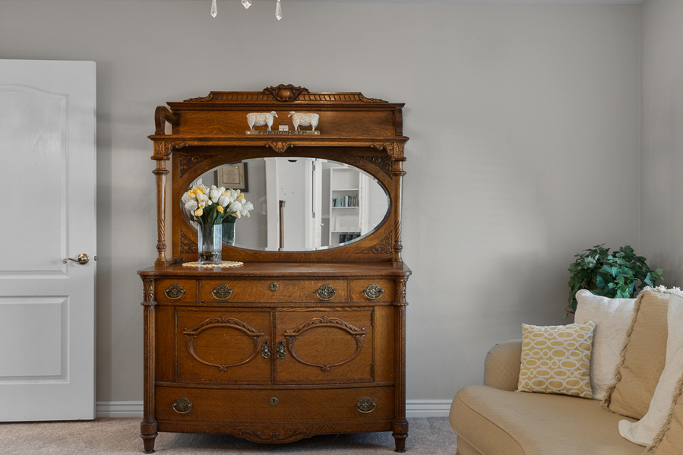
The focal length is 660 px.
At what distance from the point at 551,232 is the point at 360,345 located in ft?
4.61

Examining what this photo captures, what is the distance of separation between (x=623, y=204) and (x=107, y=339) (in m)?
3.14

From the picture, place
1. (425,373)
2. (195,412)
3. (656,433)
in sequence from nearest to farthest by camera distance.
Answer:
1. (656,433)
2. (195,412)
3. (425,373)

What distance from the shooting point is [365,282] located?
3282 mm

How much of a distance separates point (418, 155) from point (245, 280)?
4.22 ft

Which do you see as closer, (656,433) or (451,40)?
(656,433)

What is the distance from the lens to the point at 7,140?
3.73m

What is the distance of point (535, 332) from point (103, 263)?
2.50 meters

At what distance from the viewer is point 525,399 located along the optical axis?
2.48 meters

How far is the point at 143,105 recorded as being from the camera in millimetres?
3881

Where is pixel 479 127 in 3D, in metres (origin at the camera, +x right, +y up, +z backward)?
(0.82, 0.59, -3.85)

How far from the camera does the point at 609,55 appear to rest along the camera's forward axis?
151 inches

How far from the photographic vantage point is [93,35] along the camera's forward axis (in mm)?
3886

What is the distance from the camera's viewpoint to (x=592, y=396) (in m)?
2.49

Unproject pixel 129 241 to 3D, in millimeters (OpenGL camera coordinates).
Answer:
(-1221, -85, -3887)

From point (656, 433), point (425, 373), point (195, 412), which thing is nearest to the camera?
point (656, 433)

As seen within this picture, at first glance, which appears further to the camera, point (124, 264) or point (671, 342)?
point (124, 264)

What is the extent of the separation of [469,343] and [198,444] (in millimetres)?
1623

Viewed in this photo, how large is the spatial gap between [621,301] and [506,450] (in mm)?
868

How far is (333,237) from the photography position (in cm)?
385

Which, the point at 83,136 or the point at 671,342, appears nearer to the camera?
the point at 671,342

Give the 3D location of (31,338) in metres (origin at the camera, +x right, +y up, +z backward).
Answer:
(-1.71, -0.62, -3.73)

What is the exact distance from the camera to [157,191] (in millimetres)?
3720
